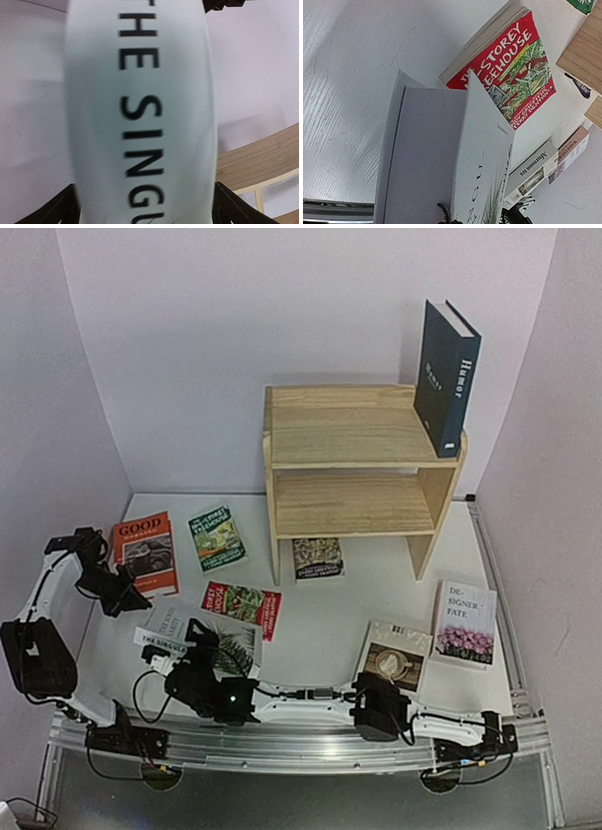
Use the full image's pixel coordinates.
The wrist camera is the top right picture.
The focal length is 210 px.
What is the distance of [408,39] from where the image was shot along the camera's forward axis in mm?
191

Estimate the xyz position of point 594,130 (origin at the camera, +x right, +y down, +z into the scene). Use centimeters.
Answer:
(62.1, 7.7, 79.5)

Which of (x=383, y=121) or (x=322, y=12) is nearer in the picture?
(x=322, y=12)

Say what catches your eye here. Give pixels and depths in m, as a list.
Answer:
- red paperback [514,68]: 0.264 m
- white plant-cover book [426,163]: 0.103 m

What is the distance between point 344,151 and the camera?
0.226m

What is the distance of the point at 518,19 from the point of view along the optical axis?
0.718ft

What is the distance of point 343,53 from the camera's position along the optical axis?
0.166 meters

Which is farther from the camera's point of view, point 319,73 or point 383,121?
point 383,121

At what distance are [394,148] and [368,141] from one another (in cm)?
14.1

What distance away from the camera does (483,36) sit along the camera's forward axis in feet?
0.751

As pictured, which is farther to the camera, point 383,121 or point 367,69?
point 383,121

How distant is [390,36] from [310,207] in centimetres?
26.0

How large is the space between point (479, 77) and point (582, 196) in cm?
83.8

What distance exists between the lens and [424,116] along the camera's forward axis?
0.111 m

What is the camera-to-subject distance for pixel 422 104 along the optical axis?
0.370ft

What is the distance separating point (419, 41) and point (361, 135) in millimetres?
122

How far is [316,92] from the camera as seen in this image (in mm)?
170

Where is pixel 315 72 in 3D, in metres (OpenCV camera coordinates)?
(-0.120, -0.036, 0.161)
